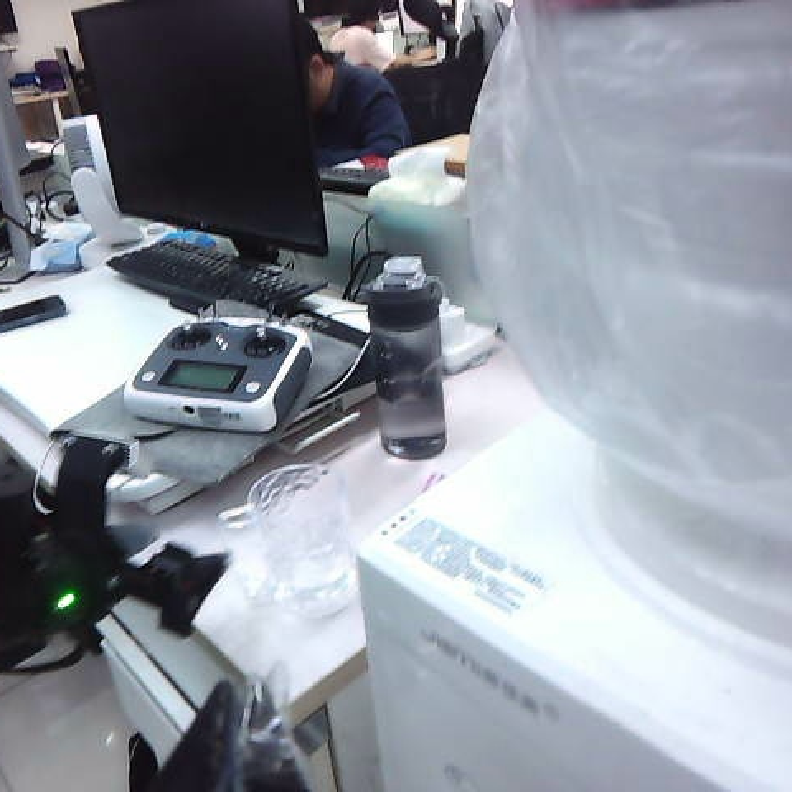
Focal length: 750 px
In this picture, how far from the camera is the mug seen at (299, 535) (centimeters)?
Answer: 67.9 cm
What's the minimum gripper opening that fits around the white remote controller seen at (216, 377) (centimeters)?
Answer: 16.8 cm
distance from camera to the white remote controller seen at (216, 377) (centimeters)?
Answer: 75.6 cm
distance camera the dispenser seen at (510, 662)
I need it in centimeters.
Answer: 28.7 cm
